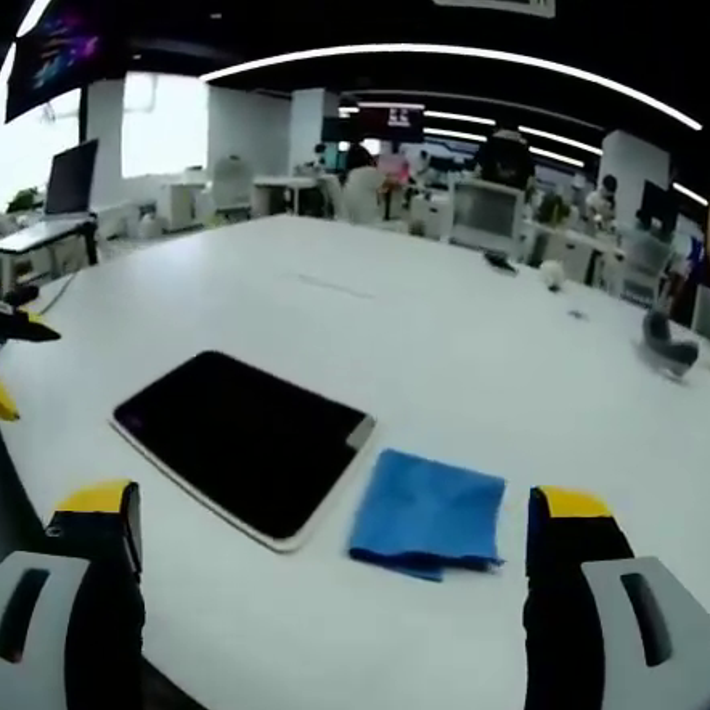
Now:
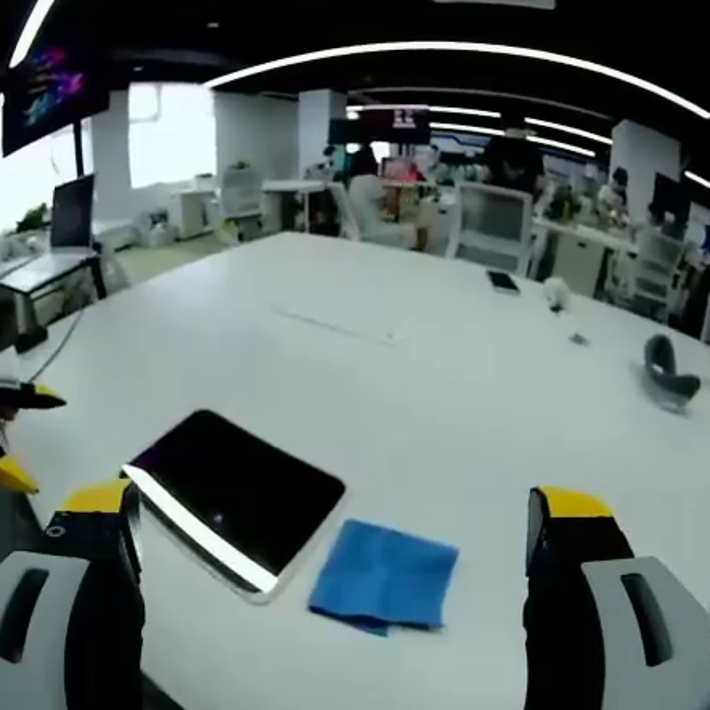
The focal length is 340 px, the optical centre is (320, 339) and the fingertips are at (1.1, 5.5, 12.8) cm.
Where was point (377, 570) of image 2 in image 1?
[423, 502]
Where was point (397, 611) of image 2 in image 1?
[453, 545]
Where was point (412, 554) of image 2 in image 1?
[455, 486]
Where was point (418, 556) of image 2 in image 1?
[462, 487]
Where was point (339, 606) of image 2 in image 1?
[384, 545]
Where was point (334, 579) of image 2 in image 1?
[376, 515]
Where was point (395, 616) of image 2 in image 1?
[452, 551]
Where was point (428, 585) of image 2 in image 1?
[477, 518]
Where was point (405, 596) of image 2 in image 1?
[455, 531]
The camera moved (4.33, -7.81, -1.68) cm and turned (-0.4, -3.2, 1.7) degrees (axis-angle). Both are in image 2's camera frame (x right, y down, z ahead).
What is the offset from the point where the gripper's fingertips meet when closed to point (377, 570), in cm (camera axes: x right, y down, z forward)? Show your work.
Same point in image 1: (423, 502)
Lens distortion: large, but it has little effect on this depth
Corrected for the turn = (423, 502) rotated by (0.4, 3.2, -1.7) degrees = (449, 499)
Disparity in x = 449 − 377 = 72 px
Pixels from centre = 449 − 320 = 129 px
Depth = (focal length × move right − pixels from centre × move ahead) ÷ disparity = (340 × 4.33 − 129 × (-1.68)) ÷ 72 = (1472.2 − (-216.72)) ÷ 72 = 1688.92 ÷ 72 = 23.5 cm
Right of the camera ≈ 4.8 cm
Down from the camera ≈ 19.4 cm
From the fingertips = (right, down, depth) − fingertips = (4.8, 19.4, 23.5) − (1.1, 5.5, 12.8) = (3.7, 13.9, 10.7) cm
Between the fingers? no
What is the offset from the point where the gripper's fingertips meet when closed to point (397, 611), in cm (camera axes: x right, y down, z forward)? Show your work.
Same point in image 1: (453, 545)
Lens distortion: large, but it has little effect on this depth
Corrected for the turn = (453, 545) rotated by (0.4, 3.2, -1.7) degrees = (481, 542)
Disparity in x = 481 − 397 = 84 px
Pixels from centre = 481 − 320 = 161 px
Depth = (focal length × move right − pixels from centre × move ahead) ÷ disparity = (340 × 4.33 − 161 × (-1.68)) ÷ 84 = (1472.2 − (-270.48)) ÷ 84 = 1742.68 ÷ 84 = 20.7 cm
Right of the camera ≈ 6.3 cm
Down from the camera ≈ 22.3 cm
From the fingertips = (right, down, depth) − fingertips = (6.3, 22.3, 20.7) − (1.1, 5.5, 12.8) = (5.2, 16.8, 7.9) cm
Between the fingers? no
